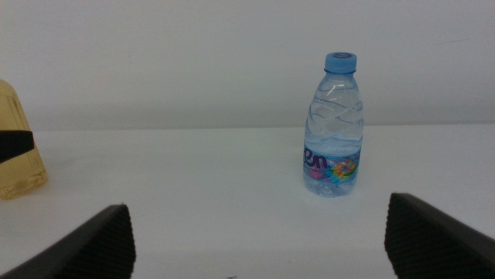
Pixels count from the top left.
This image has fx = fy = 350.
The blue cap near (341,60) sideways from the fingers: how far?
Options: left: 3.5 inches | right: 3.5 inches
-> right: 3.5 inches
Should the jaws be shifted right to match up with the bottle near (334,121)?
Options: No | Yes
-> Yes
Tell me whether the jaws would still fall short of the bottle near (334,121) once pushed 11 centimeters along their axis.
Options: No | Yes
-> Yes
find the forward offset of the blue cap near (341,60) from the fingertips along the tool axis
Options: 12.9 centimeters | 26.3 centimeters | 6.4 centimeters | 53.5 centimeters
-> 26.3 centimeters
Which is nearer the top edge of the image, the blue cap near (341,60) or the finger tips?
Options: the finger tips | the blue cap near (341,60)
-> the blue cap near (341,60)
